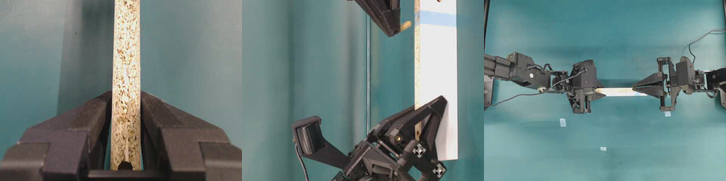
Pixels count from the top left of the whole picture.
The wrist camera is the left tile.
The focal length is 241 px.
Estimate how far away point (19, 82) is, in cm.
18.1
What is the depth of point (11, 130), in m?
0.171
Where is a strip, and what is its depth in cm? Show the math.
Position in the image: (126, 94)
Edges: (112, 85), (139, 85)
Size in the image = 139 - 112 = 27 px
Physical size ≈ 1.5 cm
Depth = focal length · physical size / size in the image = 241 · 1.5 / 27 = 13.4 cm
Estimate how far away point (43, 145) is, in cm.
6.5
